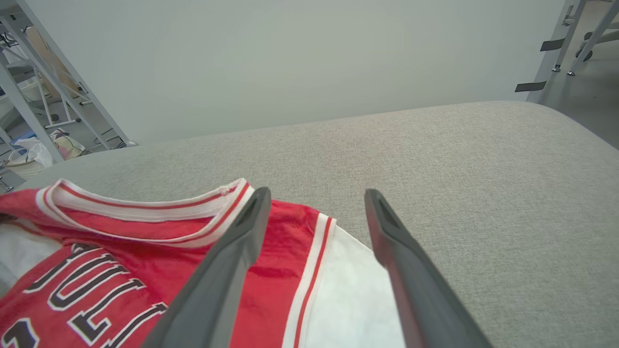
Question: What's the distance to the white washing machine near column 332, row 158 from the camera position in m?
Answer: I can't find the white washing machine in this picture.

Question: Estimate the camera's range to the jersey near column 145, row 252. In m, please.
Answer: 0.222 metres.

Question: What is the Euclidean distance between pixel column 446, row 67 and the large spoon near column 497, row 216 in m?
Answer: I can't find the large spoon in this picture.

